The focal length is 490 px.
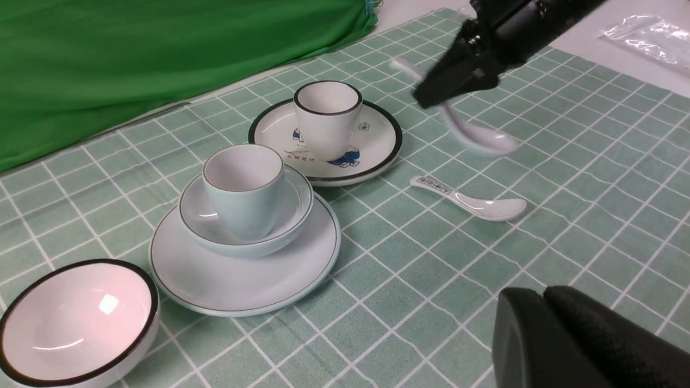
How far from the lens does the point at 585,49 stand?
85.2 centimetres

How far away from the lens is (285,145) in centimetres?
61.7

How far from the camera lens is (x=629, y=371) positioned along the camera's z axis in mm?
83

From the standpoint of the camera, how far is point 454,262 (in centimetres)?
48.2

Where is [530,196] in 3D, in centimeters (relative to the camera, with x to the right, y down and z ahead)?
(21.1, 0.3, 55.9)

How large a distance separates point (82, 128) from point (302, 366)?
43.1 cm

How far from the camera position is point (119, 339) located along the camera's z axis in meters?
0.382

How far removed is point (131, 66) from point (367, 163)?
0.332 meters

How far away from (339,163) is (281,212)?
0.144m

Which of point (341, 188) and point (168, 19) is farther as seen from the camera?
point (168, 19)

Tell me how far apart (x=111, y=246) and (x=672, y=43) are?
0.955 m

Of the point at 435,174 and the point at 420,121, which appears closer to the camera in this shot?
the point at 435,174

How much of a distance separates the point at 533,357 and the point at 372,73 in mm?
717

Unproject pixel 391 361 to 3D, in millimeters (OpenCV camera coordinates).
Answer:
(38, 137, 400)

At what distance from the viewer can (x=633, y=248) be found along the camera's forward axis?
19.74 inches

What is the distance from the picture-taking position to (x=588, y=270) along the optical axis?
477 millimetres

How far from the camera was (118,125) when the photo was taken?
0.646m

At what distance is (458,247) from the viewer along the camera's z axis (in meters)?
0.497

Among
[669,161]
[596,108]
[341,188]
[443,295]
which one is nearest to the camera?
[443,295]

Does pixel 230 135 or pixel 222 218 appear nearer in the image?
pixel 222 218

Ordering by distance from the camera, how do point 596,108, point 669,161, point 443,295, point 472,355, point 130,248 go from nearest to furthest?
1. point 472,355
2. point 443,295
3. point 130,248
4. point 669,161
5. point 596,108

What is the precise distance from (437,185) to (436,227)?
6.1 centimetres

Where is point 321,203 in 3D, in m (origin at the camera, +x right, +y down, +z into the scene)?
(-0.025, 0.010, 0.515)
